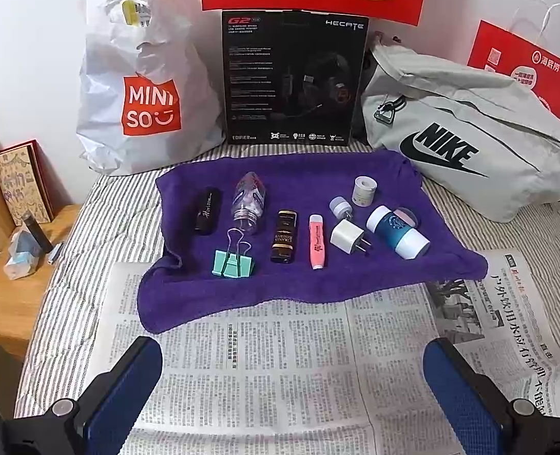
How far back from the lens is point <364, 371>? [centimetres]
~26.5 cm
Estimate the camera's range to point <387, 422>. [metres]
~0.223 m
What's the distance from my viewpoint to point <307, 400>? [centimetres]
~24.6 cm
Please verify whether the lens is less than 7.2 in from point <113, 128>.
No
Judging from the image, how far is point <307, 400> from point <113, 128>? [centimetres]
~42.9 cm
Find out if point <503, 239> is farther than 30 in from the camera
No
